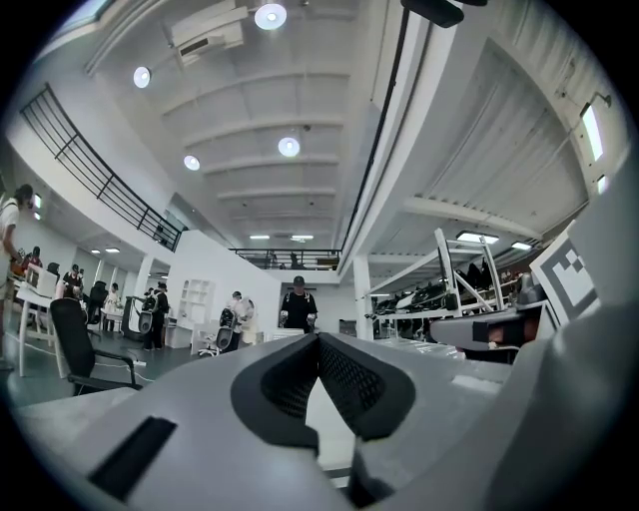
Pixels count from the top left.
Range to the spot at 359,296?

275.5 centimeters

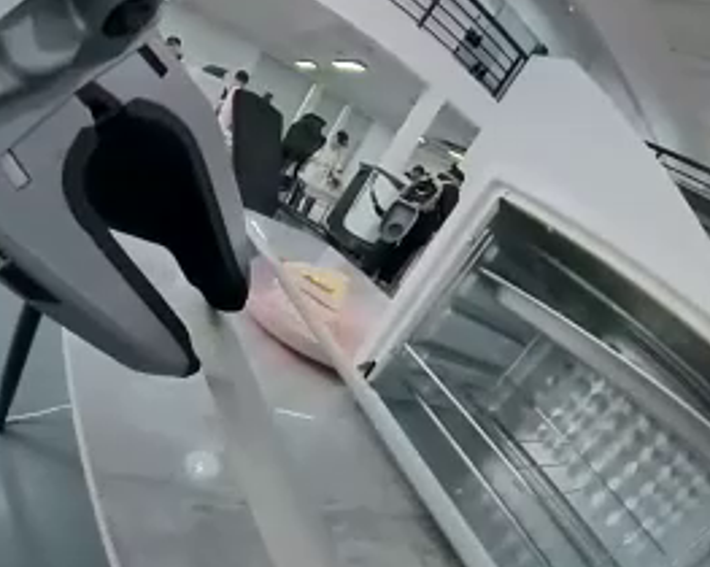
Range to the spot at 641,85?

532.5 centimeters

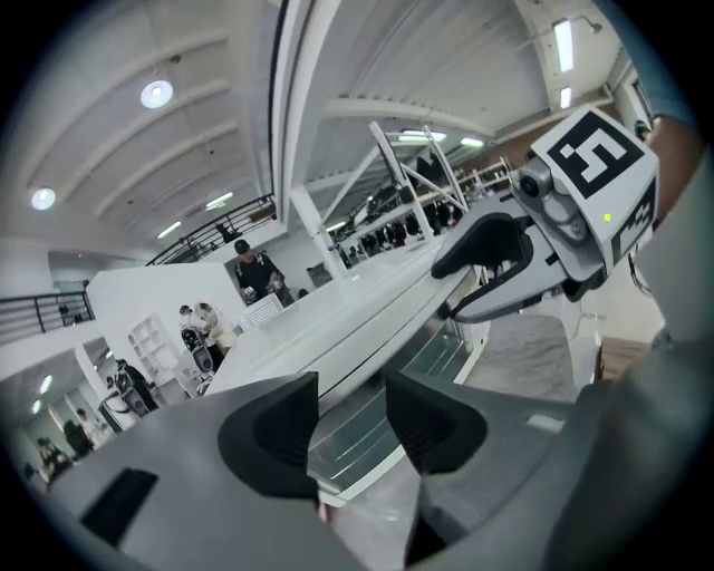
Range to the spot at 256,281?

204.7 centimeters

